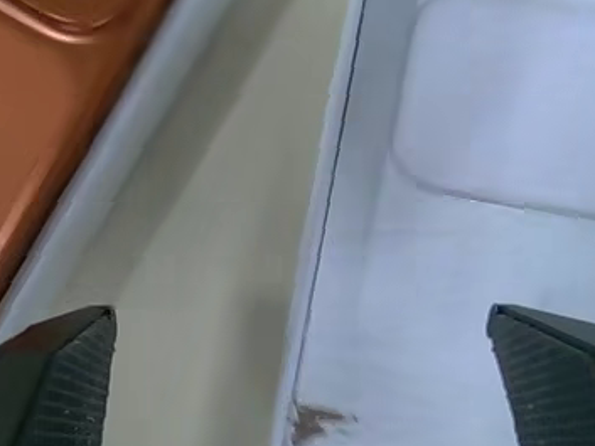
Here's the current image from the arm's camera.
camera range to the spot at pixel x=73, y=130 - 0.132 meters
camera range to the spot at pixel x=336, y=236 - 0.160 meters
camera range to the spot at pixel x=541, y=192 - 0.164 meters
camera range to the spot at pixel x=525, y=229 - 0.163 meters
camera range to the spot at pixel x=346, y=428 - 0.151 meters
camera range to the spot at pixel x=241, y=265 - 0.159 meters
